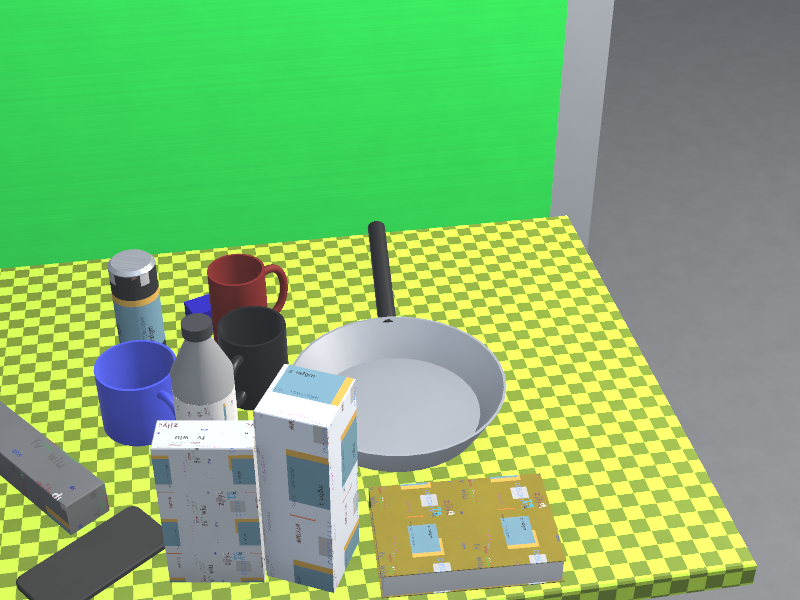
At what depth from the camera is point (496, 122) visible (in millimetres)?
1774

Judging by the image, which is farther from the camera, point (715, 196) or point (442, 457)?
point (715, 196)

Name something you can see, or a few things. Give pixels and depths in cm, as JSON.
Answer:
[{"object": "box", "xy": [209, 500], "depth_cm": 114.6}, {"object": "can", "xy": [136, 296], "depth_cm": 141.6}]

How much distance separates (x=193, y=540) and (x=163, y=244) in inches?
27.62

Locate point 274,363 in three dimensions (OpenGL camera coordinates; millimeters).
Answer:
(-138, -70, -1389)

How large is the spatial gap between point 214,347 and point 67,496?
208 mm

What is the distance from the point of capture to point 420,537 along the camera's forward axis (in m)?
1.219

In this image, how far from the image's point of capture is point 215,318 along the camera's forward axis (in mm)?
1460

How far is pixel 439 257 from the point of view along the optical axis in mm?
1667

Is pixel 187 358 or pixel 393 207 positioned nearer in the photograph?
pixel 187 358

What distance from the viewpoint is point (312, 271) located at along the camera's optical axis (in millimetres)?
1639

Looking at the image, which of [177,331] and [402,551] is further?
[177,331]

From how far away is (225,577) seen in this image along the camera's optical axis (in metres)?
1.205

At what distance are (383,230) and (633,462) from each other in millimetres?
447

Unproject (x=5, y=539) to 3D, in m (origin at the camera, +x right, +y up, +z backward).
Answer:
(-0.391, -0.238, -1.255)

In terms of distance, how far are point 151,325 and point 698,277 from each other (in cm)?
173.6

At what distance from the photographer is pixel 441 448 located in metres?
1.299

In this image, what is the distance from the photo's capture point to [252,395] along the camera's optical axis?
4.600ft
